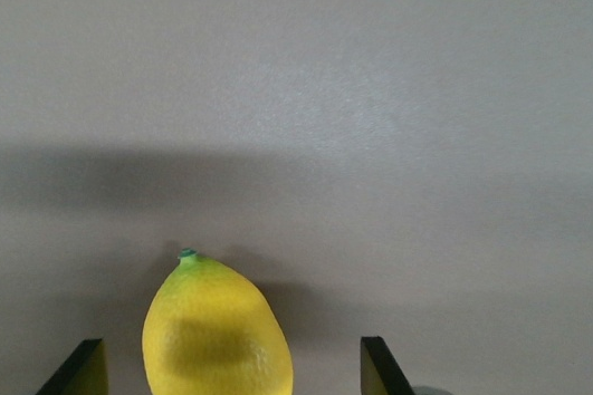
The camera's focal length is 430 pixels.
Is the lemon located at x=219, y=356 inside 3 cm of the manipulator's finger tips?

Yep.

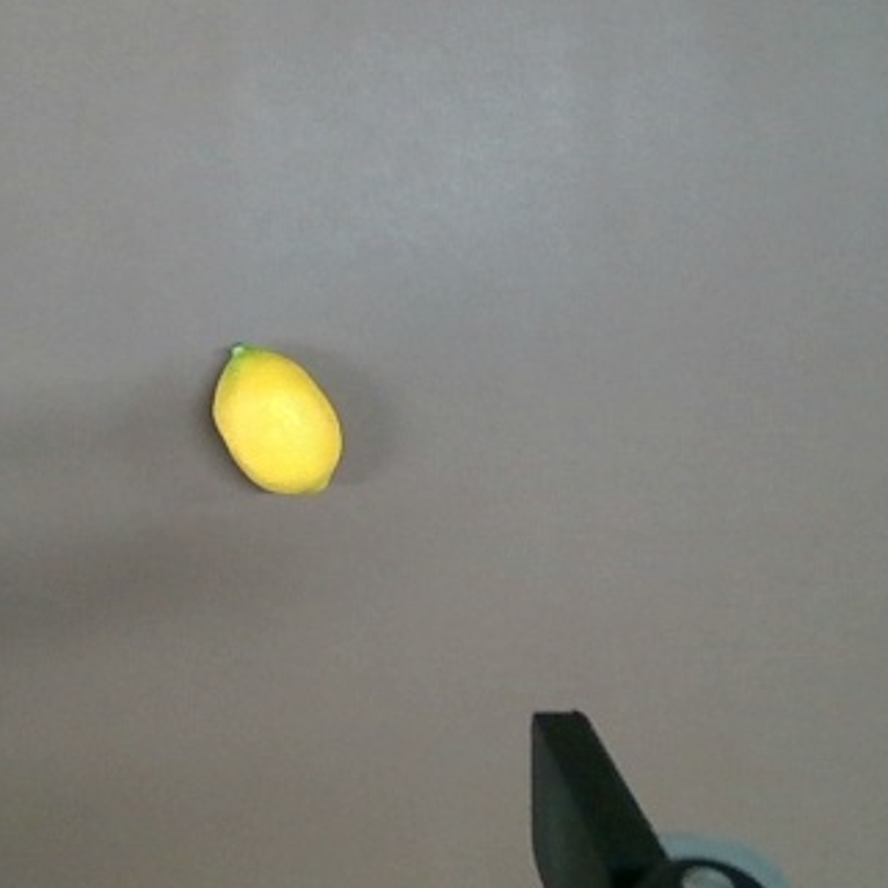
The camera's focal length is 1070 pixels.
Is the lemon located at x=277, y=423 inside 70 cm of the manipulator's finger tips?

Yep.

